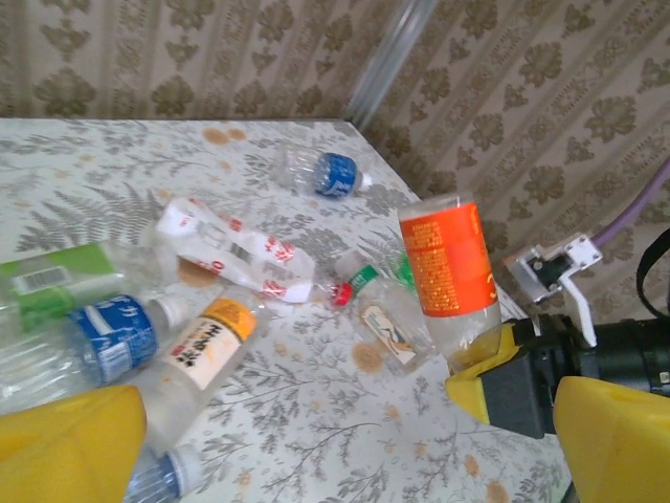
The photo shows the cropped bottle @ [178, 385], relative to the white-capped bottle @ [47, 285], on the right.
The vertical direction in the picture that takes the cropped bottle @ [178, 385] to the white-capped bottle @ [47, 285] is up.
